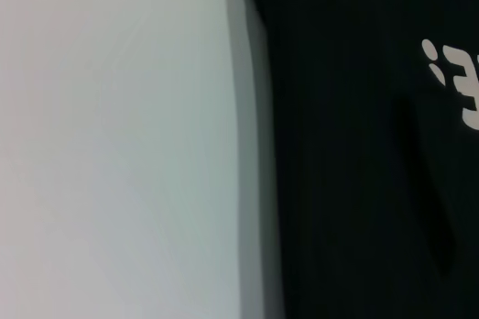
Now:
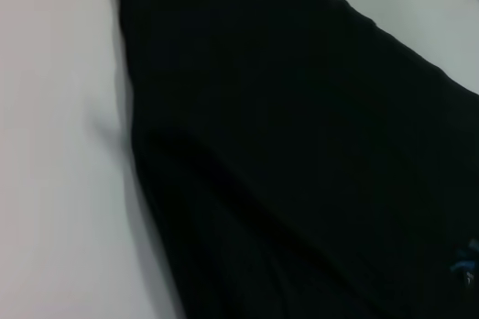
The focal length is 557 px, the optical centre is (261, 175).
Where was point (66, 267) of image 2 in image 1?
out of view
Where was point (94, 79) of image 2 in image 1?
out of view
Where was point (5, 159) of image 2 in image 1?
out of view
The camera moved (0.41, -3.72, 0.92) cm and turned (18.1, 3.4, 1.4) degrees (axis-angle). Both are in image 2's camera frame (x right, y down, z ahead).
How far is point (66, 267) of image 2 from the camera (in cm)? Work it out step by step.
Same point in image 1: out of view, so can't triangulate
Depth by eye ≈ 19.3 cm
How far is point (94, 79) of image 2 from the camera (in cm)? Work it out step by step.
Same point in image 1: out of view, so can't triangulate
Depth by eye ≈ 25.3 cm
